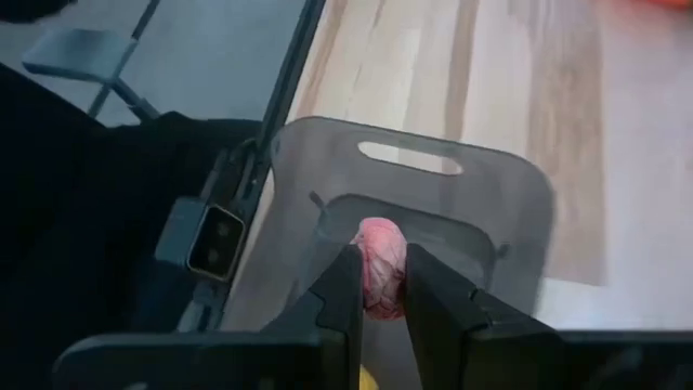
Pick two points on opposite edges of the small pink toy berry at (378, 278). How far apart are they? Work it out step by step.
Actual size ≈ 3.0 cm
Opposite edges: (378, 218), (378, 319)
Size in the image = 319 − 218 = 101 px
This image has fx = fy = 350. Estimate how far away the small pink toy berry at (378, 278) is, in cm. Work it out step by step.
Distance = focal length × actual size ÷ size in the image = 350 × 3.0 ÷ 101 = 10.4 cm
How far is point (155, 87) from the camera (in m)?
1.63
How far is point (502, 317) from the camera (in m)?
0.06
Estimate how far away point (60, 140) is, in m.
0.59
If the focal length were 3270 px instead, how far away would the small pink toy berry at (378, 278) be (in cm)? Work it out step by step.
Distance = focal length × actual size ÷ size in the image = 3270 × 3.0 ÷ 101 = 97.1 cm
